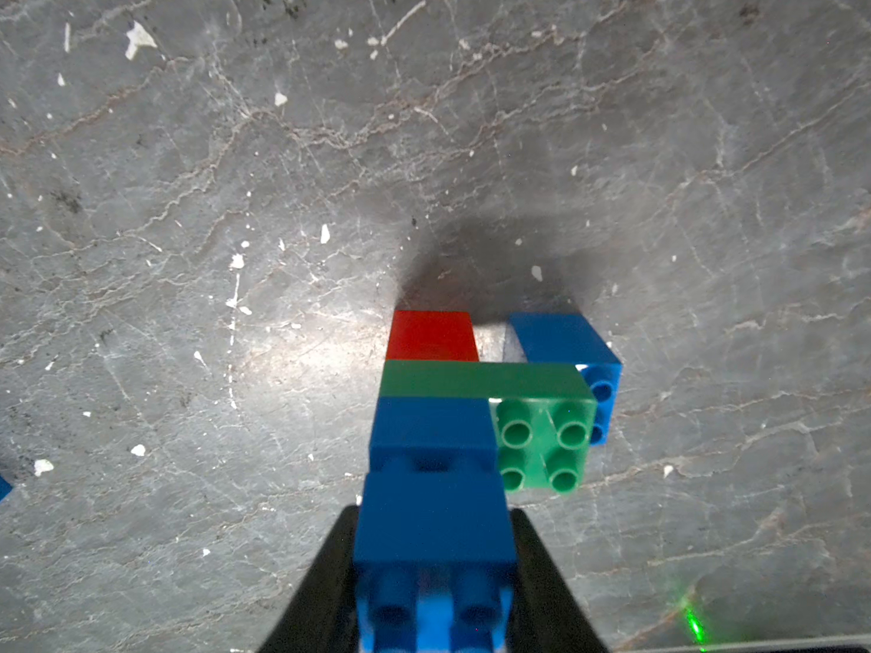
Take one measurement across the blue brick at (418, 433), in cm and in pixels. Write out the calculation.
Actual span ≈ 3.1 cm
Opposite edges: (371, 433), (495, 435)
Span in the image = √((495 - 371)² + (435 - 433)²) = 124 px
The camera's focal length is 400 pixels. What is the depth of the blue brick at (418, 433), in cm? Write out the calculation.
Distance from the camera = focal length × actual span / span in the image = 400 × 3.1 / 124 = 10.0 cm
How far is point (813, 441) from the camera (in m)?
0.196
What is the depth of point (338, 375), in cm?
17.9
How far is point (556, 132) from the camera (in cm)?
14.0
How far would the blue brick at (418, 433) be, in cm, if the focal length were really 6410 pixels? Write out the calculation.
Distance from the camera = focal length × actual span / span in the image = 6410 × 3.1 / 124 = 160.2 cm
